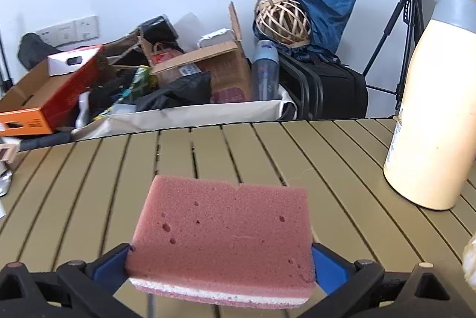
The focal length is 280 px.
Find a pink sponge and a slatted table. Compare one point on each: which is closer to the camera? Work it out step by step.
Pink sponge: at (223, 231), depth ~ 14.4 cm
Slatted table: at (336, 159), depth ~ 43.8 cm
Comparison: 14.4 < 43.8
Answer: pink sponge
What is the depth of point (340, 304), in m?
0.069
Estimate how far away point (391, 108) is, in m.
1.142
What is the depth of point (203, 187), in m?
0.166
